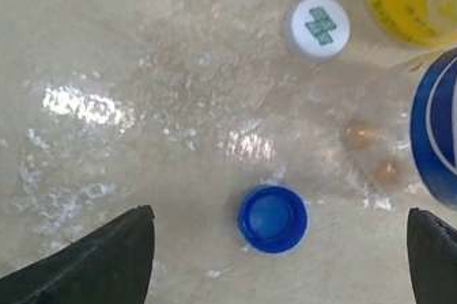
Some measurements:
Input: The white bottle cap located at (320, 27) stays where it is. Does the loose blue bottle cap located at (274, 217) need to move up or down in the image to get there?
Output: up
Input: Is the loose blue bottle cap located at (274, 217) less than 1 centimetre wide? (yes/no)
Output: no
